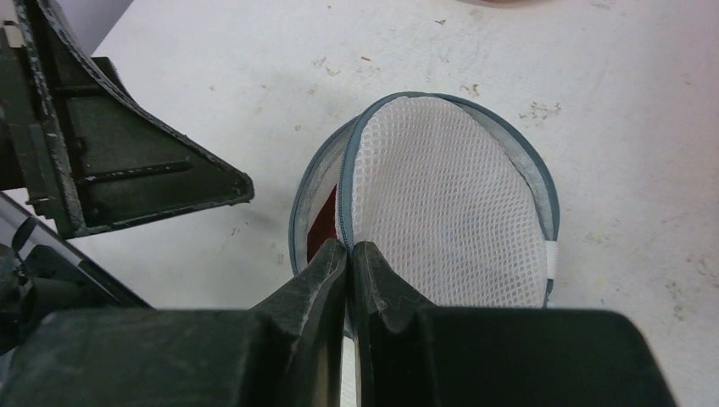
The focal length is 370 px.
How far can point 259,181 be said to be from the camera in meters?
0.395

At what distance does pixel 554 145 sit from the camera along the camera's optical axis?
33.6cm

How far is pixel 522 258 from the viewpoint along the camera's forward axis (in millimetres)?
182

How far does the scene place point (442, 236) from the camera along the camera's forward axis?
17.1cm

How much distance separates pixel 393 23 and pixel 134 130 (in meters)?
0.337

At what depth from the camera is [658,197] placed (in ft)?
0.994

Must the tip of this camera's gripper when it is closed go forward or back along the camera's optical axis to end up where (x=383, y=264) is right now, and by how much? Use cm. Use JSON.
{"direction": "back", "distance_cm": 3.7}

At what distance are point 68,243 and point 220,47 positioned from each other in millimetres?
302

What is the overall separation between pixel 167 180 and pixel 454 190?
140mm

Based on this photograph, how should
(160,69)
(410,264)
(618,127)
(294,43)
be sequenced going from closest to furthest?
1. (410,264)
2. (618,127)
3. (294,43)
4. (160,69)

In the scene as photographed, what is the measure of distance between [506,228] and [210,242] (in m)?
0.306

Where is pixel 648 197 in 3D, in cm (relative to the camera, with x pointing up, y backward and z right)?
(0.5, -30.5, 24.4)

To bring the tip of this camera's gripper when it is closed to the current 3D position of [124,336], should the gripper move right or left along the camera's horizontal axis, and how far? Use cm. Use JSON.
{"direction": "left", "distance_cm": 1.7}

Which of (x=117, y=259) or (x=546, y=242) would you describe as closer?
(x=546, y=242)

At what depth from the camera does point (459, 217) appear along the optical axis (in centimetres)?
17.7

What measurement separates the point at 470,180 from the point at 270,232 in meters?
0.242

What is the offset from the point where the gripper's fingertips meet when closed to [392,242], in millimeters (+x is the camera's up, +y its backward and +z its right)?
(2, -7, 18)

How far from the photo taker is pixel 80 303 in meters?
0.373

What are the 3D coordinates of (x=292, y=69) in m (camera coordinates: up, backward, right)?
(0.157, -0.433, -0.075)

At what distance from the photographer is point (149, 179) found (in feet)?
0.579

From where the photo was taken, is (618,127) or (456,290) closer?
(456,290)

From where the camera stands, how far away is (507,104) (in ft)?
1.178

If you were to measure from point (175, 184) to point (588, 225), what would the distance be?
314 mm

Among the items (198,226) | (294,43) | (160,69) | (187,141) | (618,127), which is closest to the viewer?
(187,141)

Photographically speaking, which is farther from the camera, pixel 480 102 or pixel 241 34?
pixel 241 34

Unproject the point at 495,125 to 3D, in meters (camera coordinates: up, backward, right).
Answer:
(0.043, -0.204, 0.077)

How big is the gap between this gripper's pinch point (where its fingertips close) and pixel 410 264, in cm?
3.0
